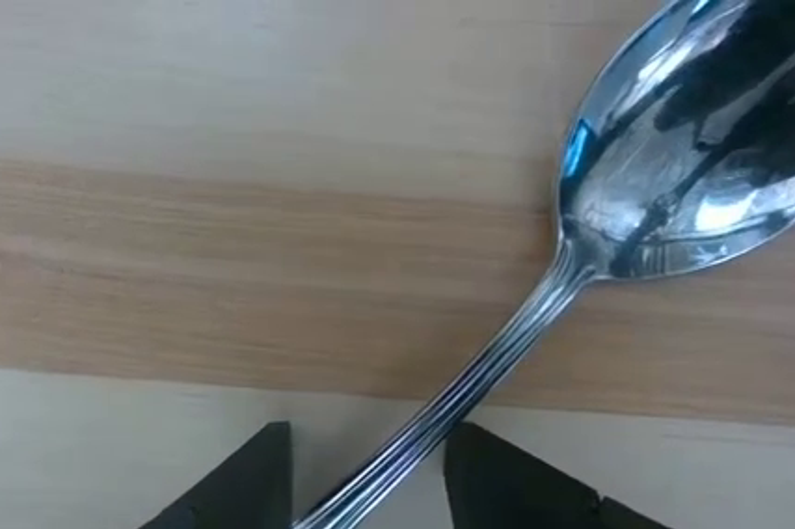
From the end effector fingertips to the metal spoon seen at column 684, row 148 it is 7.0 cm.
